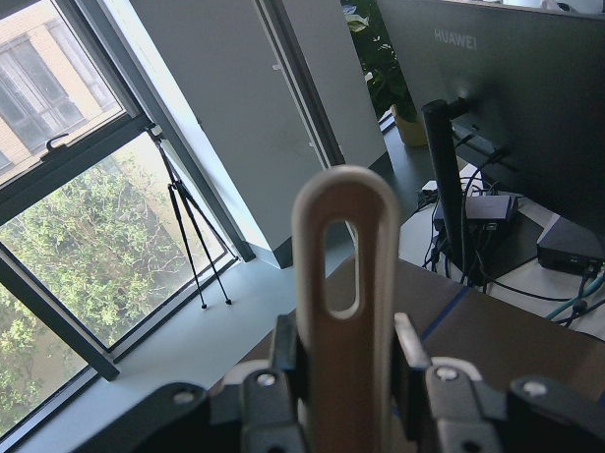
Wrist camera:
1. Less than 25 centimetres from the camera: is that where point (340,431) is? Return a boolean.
true
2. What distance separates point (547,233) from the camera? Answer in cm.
It's 78.6 centimetres away.
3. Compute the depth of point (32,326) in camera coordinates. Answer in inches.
About 78.1 inches.
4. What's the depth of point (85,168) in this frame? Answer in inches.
Maybe 74.9 inches.
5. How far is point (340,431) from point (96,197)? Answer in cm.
roughly 206.2 centimetres
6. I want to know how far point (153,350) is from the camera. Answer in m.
2.173 metres or so.
